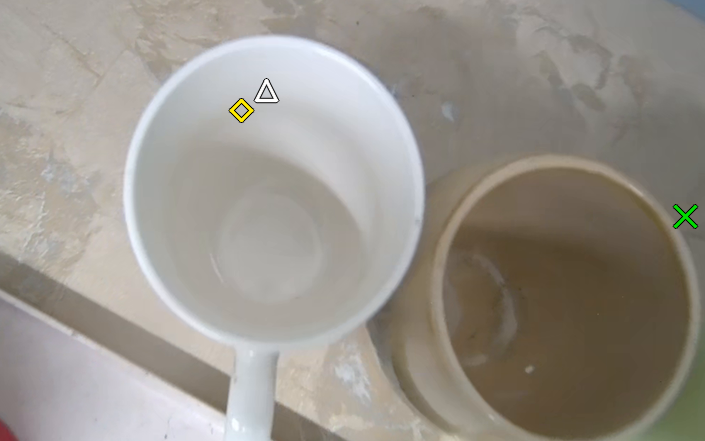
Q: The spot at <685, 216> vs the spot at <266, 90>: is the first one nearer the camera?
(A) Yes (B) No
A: (B) No
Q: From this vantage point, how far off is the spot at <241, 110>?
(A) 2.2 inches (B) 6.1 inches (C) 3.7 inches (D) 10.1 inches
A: (B) 6.1 inches
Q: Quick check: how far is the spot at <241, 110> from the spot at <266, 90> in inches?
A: 0.4 inches
